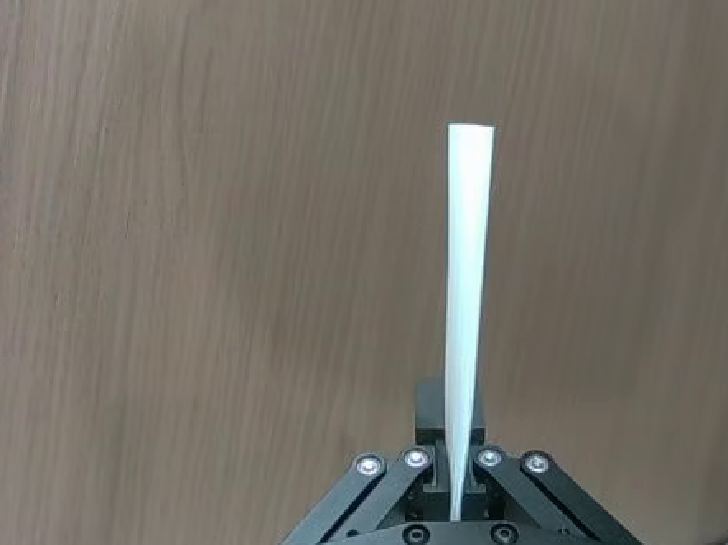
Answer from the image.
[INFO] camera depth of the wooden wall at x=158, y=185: 27.7 cm.
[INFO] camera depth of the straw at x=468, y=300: 14.9 cm.
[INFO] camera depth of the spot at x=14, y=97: 24.3 cm.
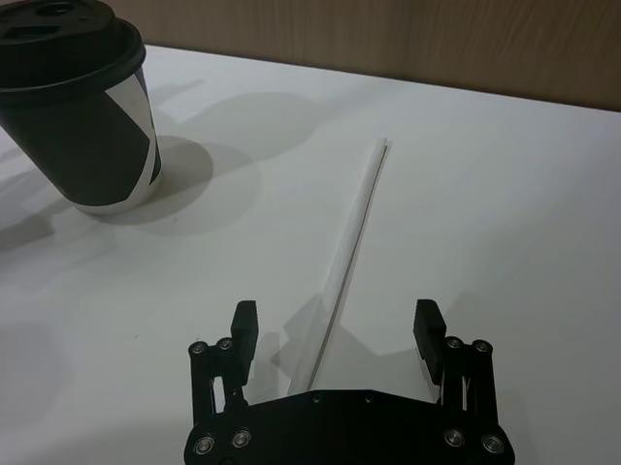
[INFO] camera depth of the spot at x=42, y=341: 19.5 cm.
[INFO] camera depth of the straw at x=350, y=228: 25.0 cm.
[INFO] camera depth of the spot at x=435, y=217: 25.9 cm.
